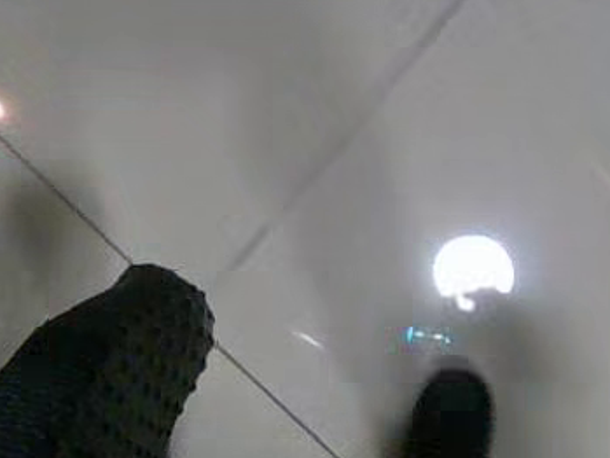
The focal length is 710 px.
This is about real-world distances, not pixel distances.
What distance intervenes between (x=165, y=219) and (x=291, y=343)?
0.154m

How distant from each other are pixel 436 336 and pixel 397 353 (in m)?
0.035

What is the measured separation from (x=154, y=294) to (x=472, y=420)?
0.497m

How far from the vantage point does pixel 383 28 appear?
60.1 cm

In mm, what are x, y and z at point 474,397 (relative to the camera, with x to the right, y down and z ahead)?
(136, 135, 551)

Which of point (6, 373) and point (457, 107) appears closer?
point (6, 373)

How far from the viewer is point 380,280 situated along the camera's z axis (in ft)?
1.910

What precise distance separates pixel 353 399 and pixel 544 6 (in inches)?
14.26

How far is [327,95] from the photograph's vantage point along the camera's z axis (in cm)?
60.7

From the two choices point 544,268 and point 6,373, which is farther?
point 544,268

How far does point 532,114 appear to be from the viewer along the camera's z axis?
0.566 m

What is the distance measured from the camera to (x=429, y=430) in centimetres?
54.2

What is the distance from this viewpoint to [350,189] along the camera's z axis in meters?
0.595

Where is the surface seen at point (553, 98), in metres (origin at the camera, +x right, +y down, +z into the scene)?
(0.205, -0.107, 0.563)

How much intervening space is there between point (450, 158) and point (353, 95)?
99mm

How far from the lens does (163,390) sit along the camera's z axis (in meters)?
0.088

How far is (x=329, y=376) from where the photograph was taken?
1.917ft

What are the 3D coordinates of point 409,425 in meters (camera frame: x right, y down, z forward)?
(0.086, 0.159, 0.565)

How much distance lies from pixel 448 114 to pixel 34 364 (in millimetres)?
539

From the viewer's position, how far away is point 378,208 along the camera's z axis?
0.588m
